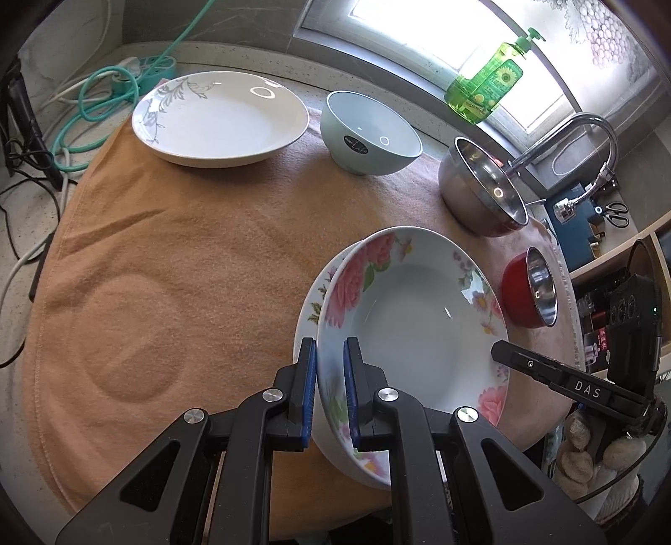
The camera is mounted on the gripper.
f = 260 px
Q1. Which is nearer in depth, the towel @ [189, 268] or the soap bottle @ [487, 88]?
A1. the towel

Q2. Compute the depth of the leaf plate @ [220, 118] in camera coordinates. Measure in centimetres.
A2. Roughly 22 centimetres.

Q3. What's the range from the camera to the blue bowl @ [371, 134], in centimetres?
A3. Its depth is about 25 centimetres.

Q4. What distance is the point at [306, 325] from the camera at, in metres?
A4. Somewhere near 0.15 metres.

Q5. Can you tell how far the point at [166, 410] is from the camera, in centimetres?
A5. 12 centimetres or so.

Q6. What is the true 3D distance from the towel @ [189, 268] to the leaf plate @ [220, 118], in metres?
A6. Around 0.18 metres, point to point.

